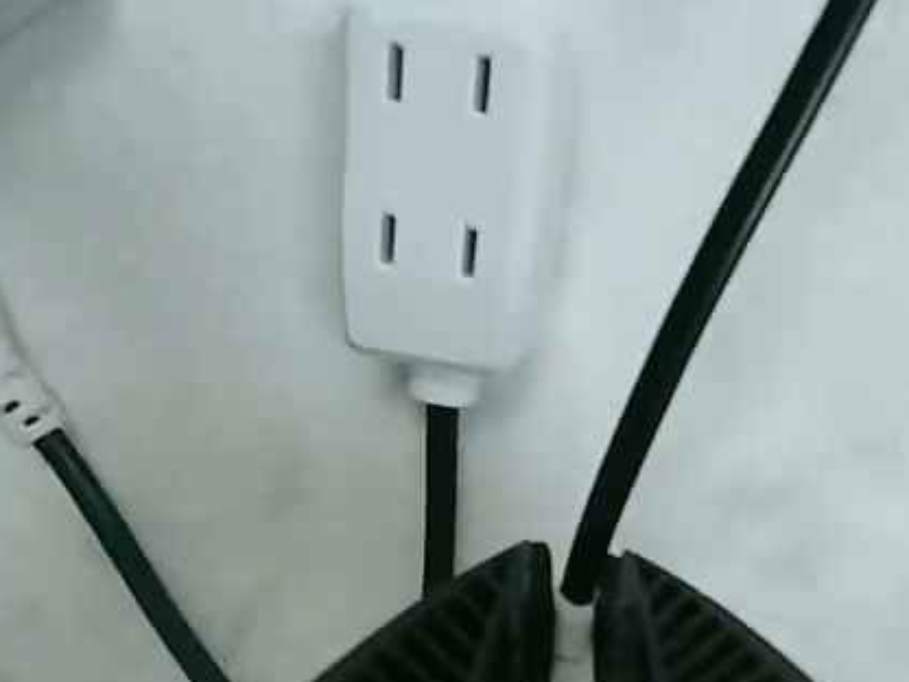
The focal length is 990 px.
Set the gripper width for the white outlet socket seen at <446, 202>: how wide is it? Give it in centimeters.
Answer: 3.4 centimeters
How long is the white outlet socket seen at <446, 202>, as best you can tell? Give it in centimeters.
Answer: 5.9 centimeters
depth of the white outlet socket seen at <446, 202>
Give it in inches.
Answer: 5.9 inches
